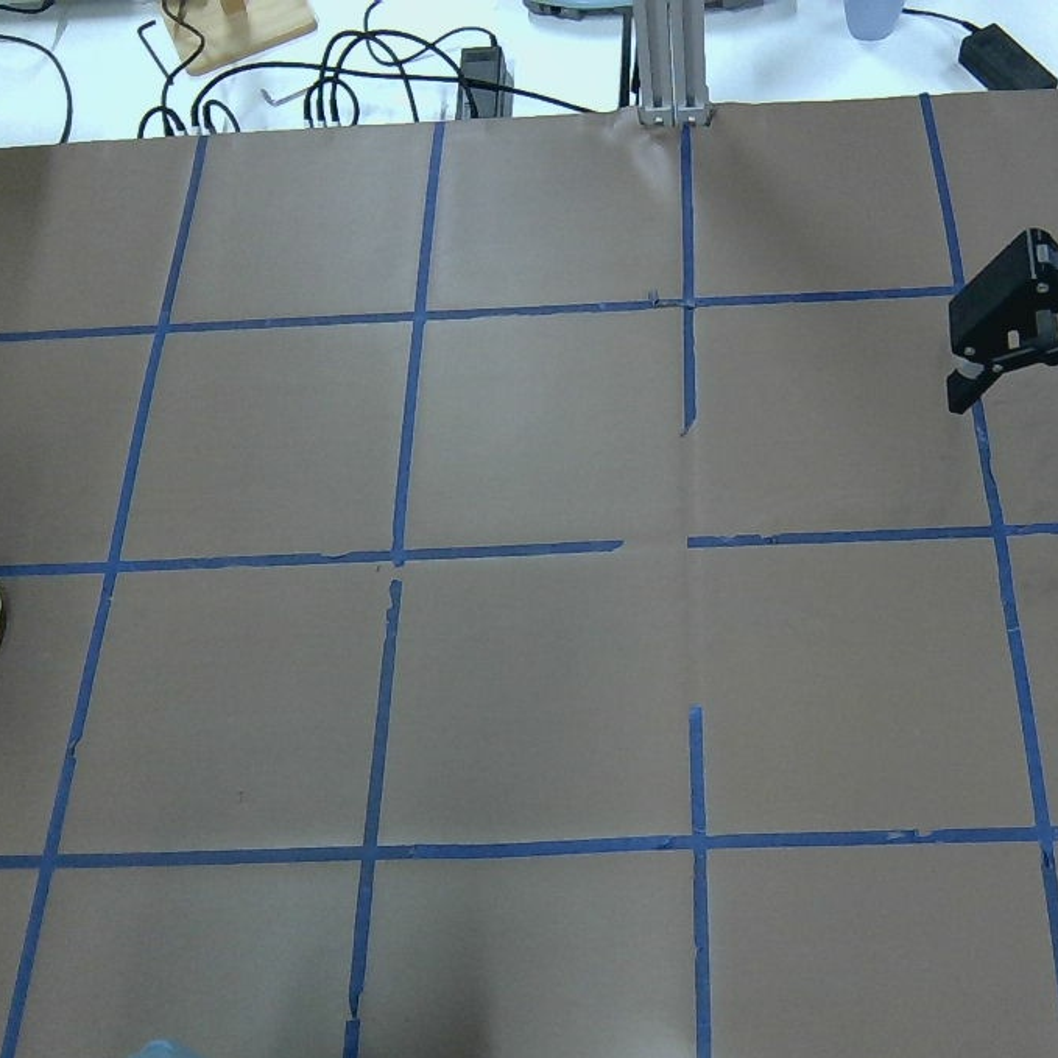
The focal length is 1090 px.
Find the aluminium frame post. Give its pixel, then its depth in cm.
(672, 35), 97.4 cm
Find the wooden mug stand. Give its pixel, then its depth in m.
(228, 28), 1.259 m
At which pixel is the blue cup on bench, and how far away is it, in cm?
(870, 21), 119.0 cm
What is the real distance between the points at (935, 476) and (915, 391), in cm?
8.4
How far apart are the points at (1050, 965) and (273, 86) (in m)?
1.184
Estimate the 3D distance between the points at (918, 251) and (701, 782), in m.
0.523
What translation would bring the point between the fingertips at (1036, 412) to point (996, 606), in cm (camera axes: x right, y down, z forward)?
7.0, 11.1, 30.0
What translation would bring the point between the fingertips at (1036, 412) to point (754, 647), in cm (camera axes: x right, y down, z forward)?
-11.8, 14.2, 29.4
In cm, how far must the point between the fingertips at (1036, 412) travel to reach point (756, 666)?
34.9
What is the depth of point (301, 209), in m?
1.050
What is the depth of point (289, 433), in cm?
94.8
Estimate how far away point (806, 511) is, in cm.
89.2
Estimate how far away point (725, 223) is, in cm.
102.0
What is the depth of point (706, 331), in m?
0.968
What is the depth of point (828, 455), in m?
0.910
